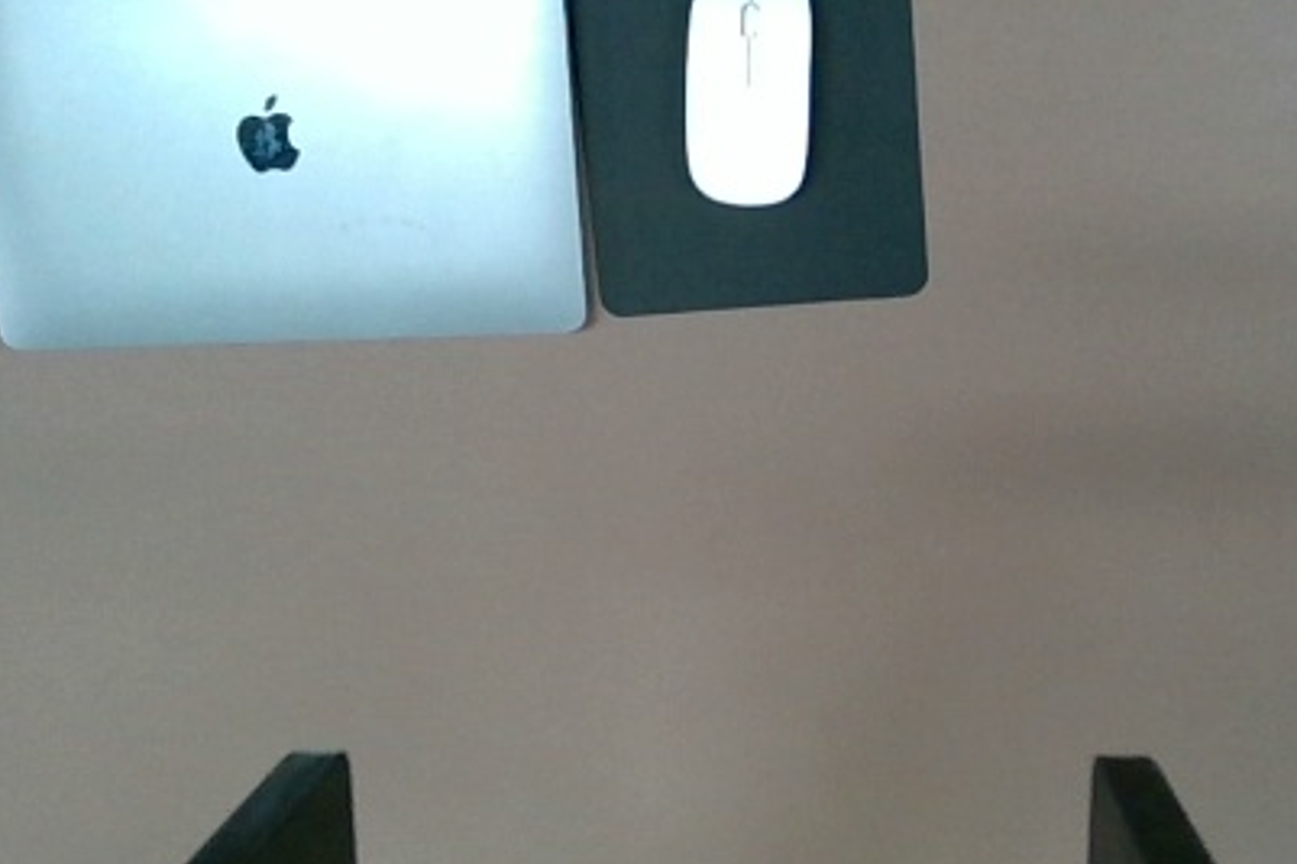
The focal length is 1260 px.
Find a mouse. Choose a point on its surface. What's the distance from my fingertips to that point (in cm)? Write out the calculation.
Where the fingertips would meet: pixel (720, 821), depth ~ 16.4 cm
Mouse: pixel (748, 11), depth ~ 58.4 cm
Ahead = object depth - fingertip depth = 58.4 - 16.4 = 42.0 cm
Right of the fingertips ~ -1.3 cm
Down from the fingertips ~ -21.9 cm
Total distance = sqrt(ahead**2 + right**2 + down**2) = sqrt(42.0**2 + (-1.3)**2 + (-21.9)**2) = 47.4 cm
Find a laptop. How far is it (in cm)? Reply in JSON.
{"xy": [260, 121], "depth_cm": 60.6}
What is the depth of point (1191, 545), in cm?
65.0
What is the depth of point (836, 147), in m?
0.61
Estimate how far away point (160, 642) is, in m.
0.68
